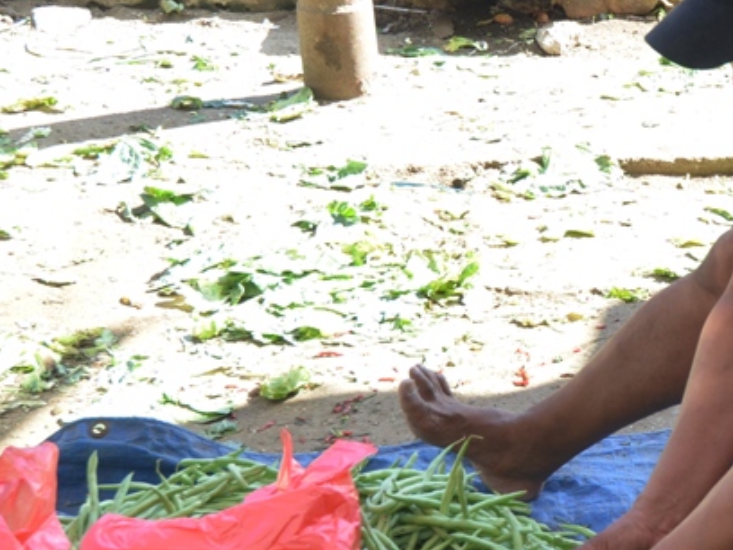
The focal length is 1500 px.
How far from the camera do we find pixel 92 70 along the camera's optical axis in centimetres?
607

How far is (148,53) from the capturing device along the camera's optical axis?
20.4ft

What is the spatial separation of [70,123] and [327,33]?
948 mm

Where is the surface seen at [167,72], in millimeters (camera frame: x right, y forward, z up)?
(-748, 5999, 767)

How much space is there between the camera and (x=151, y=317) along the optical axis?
4078 mm

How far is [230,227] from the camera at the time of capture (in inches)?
180

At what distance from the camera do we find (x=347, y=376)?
3705 millimetres

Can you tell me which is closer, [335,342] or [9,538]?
[9,538]

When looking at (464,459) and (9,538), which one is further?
(464,459)

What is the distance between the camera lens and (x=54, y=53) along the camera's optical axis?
20.7 feet

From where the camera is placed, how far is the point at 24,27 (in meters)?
6.56

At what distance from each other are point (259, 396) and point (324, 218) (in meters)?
1.04

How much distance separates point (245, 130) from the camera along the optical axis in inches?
209

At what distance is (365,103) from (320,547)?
11.3ft

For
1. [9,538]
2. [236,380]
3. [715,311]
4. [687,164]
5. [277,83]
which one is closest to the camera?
[9,538]

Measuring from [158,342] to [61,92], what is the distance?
216cm

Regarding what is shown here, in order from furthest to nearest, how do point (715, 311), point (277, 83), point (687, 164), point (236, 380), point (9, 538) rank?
point (277, 83) → point (687, 164) → point (236, 380) → point (715, 311) → point (9, 538)

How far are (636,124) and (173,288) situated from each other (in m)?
1.76

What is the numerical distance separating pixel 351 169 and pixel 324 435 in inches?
63.6

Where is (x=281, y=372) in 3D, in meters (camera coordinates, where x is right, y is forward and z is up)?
(-0.21, 3.75, -0.24)

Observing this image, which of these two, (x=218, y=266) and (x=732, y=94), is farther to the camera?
(x=732, y=94)

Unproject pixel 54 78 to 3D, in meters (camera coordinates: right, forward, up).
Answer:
(-1.17, 6.01, 0.74)

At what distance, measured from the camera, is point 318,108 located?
5.49 m
